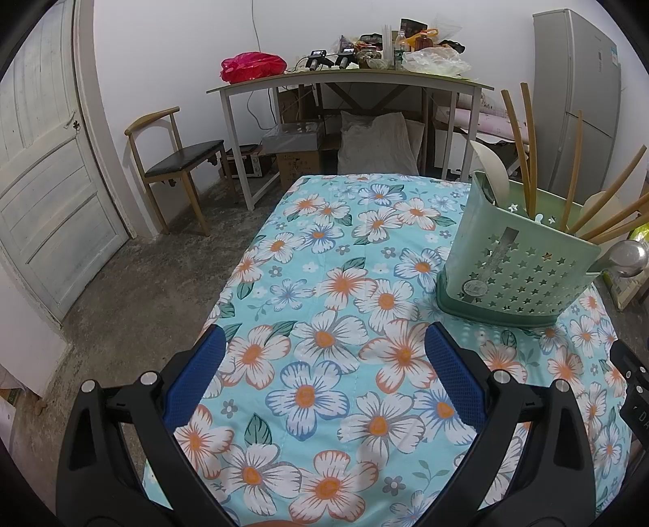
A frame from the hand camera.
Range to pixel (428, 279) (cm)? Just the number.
27.2
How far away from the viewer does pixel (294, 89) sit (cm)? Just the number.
147.3
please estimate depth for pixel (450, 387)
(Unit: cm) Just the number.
8.1
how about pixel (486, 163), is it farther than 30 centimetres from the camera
no
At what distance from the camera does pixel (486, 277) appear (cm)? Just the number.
19.4
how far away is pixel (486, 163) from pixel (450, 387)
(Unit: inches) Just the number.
5.6
